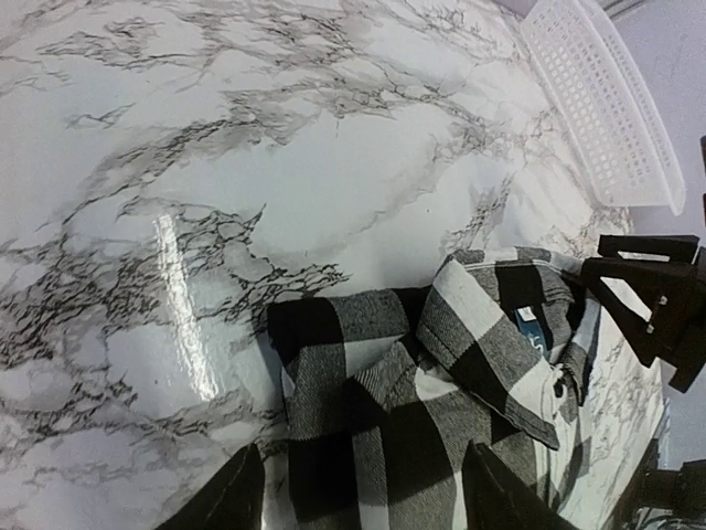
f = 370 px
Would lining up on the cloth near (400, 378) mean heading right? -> yes
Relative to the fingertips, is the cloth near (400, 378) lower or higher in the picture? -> higher
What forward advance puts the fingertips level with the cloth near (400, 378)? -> 2.4 inches
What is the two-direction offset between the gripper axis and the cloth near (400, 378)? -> right 0.7 inches / down 0.8 inches
